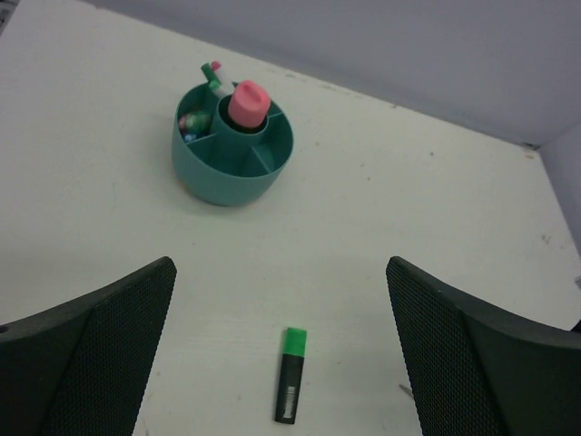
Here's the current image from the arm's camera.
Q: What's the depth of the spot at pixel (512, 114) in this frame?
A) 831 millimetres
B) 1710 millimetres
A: A
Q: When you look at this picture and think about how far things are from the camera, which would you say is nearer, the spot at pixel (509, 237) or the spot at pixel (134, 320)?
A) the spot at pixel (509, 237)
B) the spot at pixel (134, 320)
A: B
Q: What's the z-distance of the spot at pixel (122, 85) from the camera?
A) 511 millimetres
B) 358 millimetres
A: A
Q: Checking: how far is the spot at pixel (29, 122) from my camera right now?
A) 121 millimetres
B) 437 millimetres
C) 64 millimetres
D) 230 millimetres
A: B
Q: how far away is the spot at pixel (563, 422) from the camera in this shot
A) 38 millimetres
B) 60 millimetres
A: B
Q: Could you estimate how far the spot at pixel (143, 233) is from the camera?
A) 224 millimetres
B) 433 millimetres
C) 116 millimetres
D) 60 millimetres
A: B
